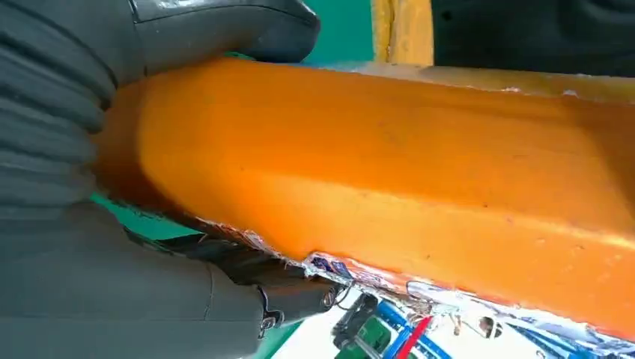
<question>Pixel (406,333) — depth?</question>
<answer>Approximately 225.3 centimeters.</answer>
